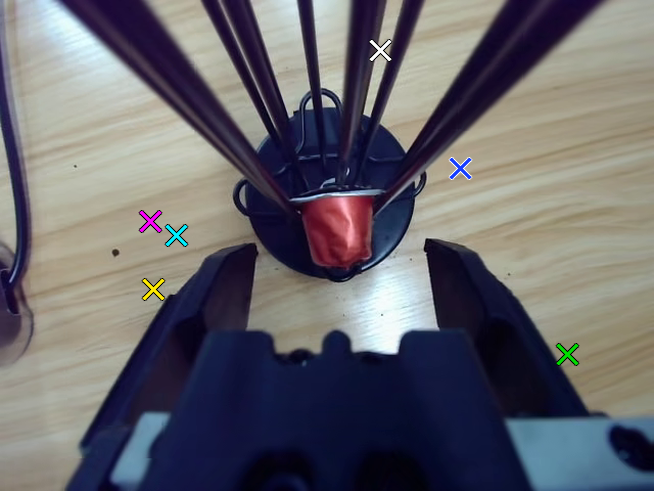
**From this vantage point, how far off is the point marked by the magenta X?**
0.202m.

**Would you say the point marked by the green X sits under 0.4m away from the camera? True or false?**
True.

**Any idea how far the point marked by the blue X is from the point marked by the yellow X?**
0.221m.

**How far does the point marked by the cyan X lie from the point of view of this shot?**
0.202m.

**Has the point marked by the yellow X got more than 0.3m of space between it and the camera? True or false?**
False.

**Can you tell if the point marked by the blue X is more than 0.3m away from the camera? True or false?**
False.

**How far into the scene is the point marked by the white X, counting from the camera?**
0.201m.

